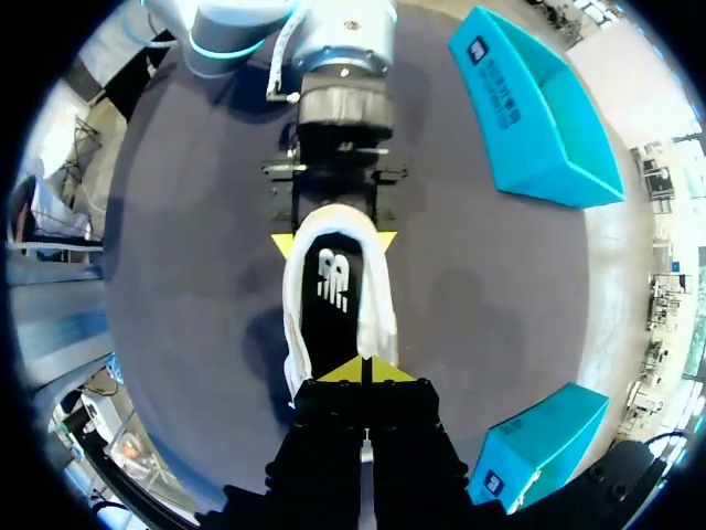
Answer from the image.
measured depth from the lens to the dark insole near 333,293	223 mm
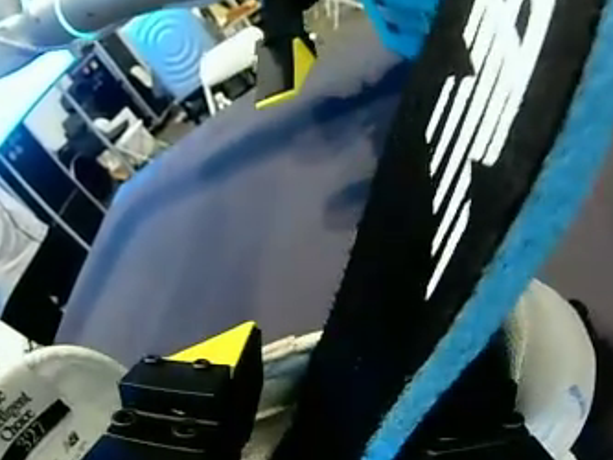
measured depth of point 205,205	499 mm
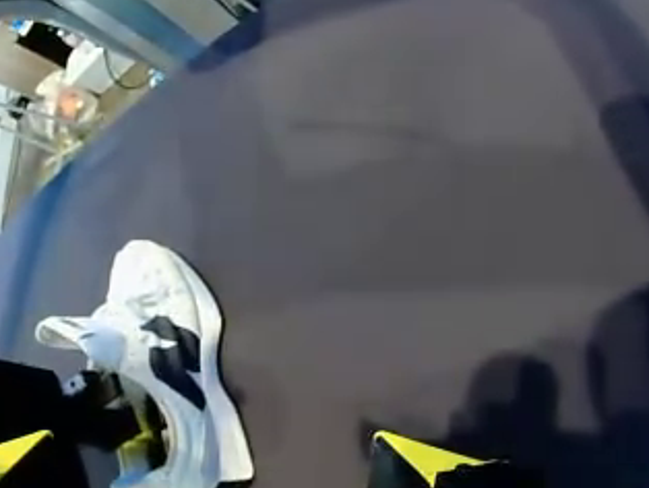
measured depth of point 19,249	695 mm
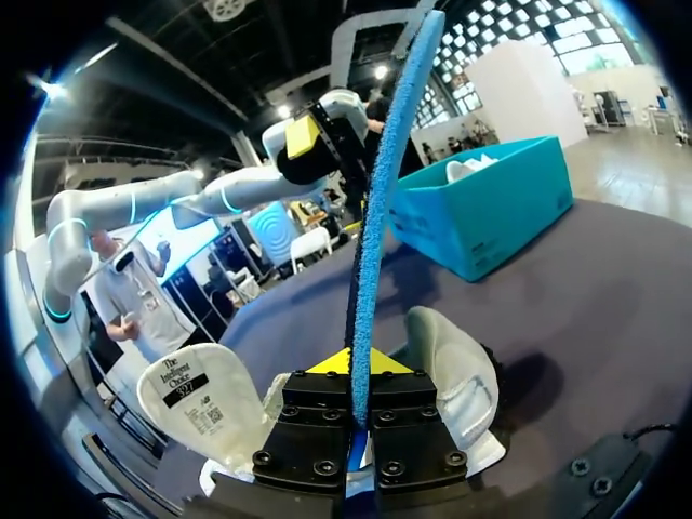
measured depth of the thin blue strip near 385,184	65 mm
